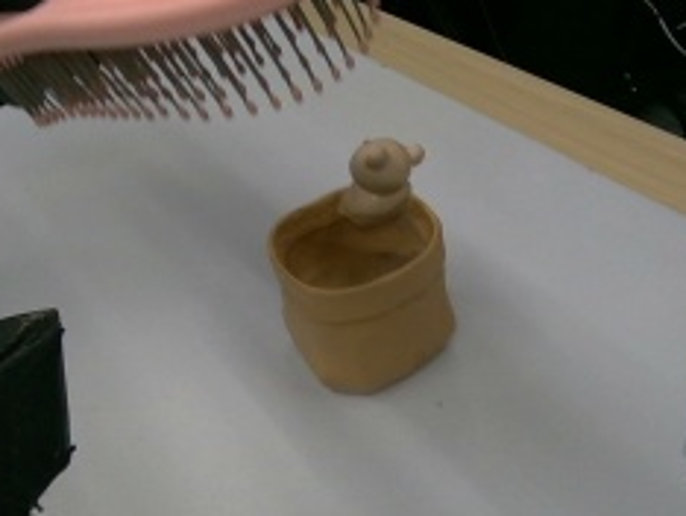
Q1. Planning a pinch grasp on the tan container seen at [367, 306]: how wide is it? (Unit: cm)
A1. 7.3 cm

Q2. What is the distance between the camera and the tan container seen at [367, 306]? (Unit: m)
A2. 0.266 m

